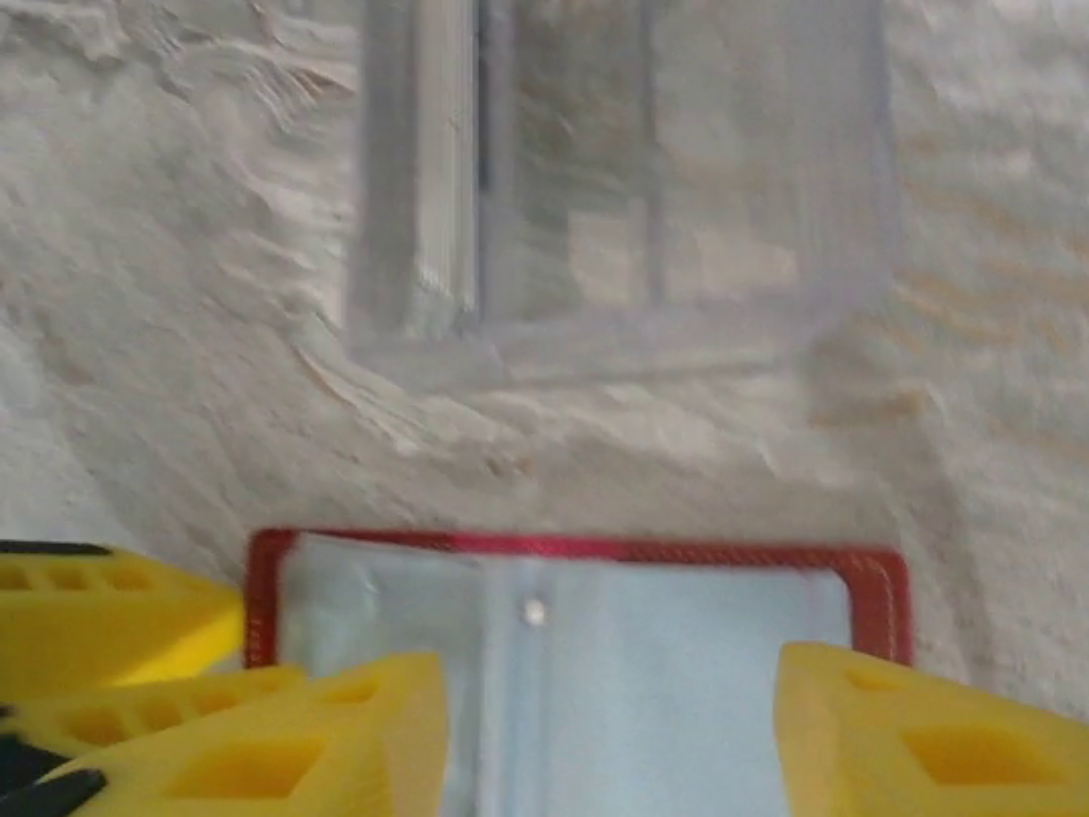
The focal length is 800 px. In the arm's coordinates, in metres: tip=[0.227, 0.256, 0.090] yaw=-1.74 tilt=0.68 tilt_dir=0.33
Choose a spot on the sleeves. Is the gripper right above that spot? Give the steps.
Sleeves: pixel (641, 690)
Spot straight below the gripper: (743, 606)
Gap right in the picture ≈ -0.021 m
Gap up in the picture ≈ -0.018 m
Picture right, in the arm's axes = (cos(yaw), sin(yaw)) = (cos(-1.74), sin(-1.74)) = (-0.168, -0.986)
Picture up, in the arm's axes = (-sin(yaw), cos(yaw)) = (0.986, -0.168)
Move = gap right × picture right + gap up × picture up = -0.021 × (-0.168, -0.986) + (-0.018) × (0.986, -0.168) = (-0.014, 0.024) m
Goal = tip + move = (0.227, 0.256) + (-0.014, 0.024) = (0.213, 0.280) m
Distance to move = √((-0.014)² + 0.024²) = 0.028 m
Lined up (within 0.02 m)? 0.028 ≥ 0.02, so no
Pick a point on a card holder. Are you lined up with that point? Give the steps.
Card holder: pixel (875, 588)
Spot straight below the gripper: (743, 606)
Gap right in the picture ≈ 0.026 m
Gap up in the picture ≈ 0.003 m
Picture right, in the arm's axes = (cos(yaw), sin(yaw)) = (cos(-1.74), sin(-1.74)) = (-0.168, -0.986)
Picture up, in the arm's axes = (-sin(yaw), cos(yaw)) = (0.986, -0.168)
Move = gap right × picture right + gap up × picture up = 0.026 × (-0.168, -0.986) + 0.003 × (0.986, -0.168) = (-0.001, -0.026) m
Goal = tip + move = (0.227, 0.256) + (-0.001, -0.026) = (0.226, 0.230) m
Distance to move = √((-0.001)² + (-0.026)²) = 0.026 m
Lined up (within 0.02 m)? 0.026 ≥ 0.02, so no
